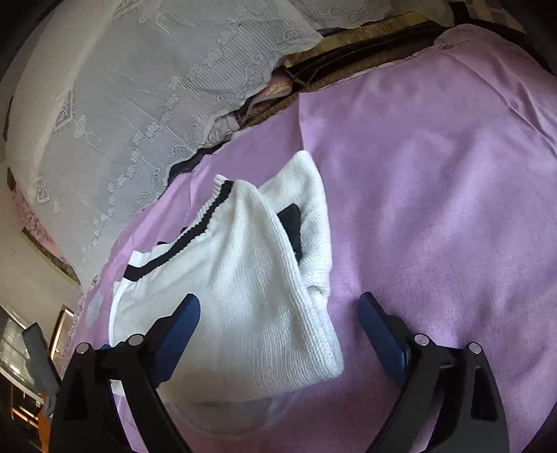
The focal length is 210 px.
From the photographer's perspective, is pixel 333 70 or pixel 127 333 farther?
pixel 333 70

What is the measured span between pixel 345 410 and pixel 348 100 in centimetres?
30.0

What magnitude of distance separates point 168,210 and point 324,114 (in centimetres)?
34.8

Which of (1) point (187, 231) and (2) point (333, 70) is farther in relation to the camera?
(2) point (333, 70)

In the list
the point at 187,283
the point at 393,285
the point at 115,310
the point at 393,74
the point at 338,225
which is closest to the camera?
the point at 393,285

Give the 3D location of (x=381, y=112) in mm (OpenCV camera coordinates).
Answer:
(109, -134, 184)

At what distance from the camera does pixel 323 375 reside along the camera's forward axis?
0.265 ft

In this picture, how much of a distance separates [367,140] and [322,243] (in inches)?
4.70

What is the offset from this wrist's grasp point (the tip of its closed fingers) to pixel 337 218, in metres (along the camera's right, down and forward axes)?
(0.039, -0.049, 0.018)

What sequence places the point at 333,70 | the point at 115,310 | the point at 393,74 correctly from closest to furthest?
the point at 393,74 → the point at 115,310 → the point at 333,70

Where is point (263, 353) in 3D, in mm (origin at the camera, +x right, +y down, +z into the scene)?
(-10, 64, 104)

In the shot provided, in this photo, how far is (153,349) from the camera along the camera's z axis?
0.208ft

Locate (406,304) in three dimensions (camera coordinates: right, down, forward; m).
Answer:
(0.059, 0.032, 0.085)

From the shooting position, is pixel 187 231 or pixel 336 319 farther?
pixel 187 231

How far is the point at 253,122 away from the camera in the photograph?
465 mm

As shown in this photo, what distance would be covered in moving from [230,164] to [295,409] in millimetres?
328

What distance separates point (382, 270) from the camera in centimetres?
10.4

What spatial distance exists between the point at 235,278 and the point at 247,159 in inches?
8.14

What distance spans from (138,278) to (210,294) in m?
0.208

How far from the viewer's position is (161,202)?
0.467 metres

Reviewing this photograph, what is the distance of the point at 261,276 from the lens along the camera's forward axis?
135 millimetres

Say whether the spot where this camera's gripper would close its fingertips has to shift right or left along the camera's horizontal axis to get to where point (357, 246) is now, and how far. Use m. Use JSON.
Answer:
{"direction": "right", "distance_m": 0.045}

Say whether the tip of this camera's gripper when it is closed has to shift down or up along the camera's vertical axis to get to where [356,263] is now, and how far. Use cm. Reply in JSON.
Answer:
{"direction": "up", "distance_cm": 2.1}

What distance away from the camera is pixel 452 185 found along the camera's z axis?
103 millimetres

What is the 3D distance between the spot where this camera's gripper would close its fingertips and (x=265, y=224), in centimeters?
4.9

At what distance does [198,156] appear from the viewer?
56.6cm

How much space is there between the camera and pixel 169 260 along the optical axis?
238 mm
